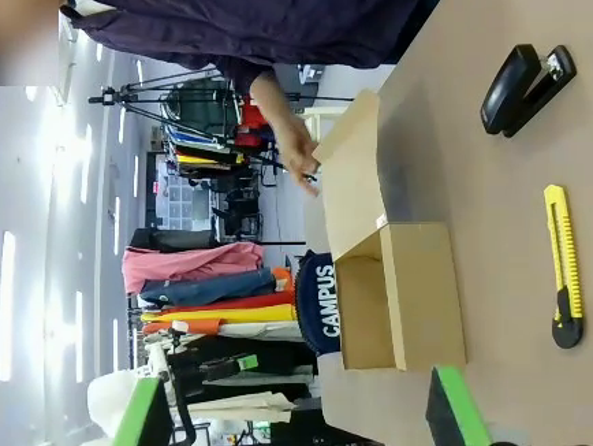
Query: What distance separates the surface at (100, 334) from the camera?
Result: approx. 540 cm
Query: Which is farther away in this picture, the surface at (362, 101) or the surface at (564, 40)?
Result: the surface at (362, 101)
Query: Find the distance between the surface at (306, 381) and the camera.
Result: approx. 221 cm
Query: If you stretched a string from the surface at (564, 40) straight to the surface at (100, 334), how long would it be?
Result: approx. 581 cm
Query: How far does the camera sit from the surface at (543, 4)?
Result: approx. 41 cm
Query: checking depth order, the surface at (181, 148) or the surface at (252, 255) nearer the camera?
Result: the surface at (252, 255)
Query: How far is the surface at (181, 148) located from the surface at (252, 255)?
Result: approx. 296 cm
